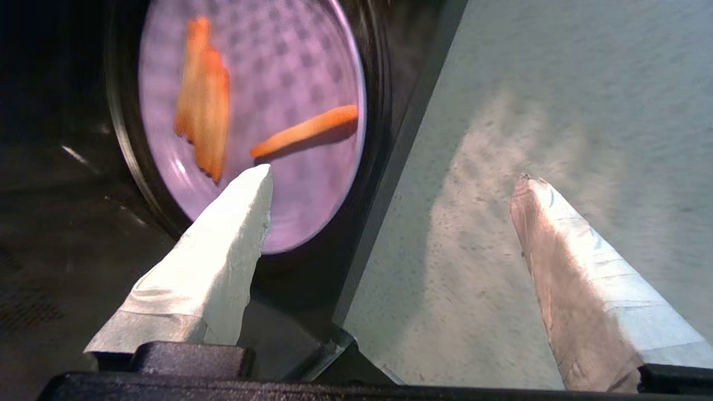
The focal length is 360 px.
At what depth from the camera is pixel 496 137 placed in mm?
232

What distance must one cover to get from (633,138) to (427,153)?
119 millimetres

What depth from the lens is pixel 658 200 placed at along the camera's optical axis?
19.6 cm

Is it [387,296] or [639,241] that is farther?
[387,296]

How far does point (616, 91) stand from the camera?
196 millimetres

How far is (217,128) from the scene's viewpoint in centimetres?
27.5

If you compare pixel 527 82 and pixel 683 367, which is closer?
pixel 683 367

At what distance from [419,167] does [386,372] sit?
0.595ft

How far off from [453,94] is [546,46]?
5.9cm

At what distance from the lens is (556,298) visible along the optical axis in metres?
0.096

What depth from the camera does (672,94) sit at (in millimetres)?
185

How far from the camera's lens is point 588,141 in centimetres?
20.7

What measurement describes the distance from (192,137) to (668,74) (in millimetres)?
313

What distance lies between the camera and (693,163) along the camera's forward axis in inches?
7.35

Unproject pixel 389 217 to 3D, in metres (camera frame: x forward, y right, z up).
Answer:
(0.280, 0.024, -0.012)

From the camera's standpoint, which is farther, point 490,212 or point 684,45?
point 490,212

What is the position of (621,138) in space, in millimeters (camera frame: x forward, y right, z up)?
(199, 148, 35)
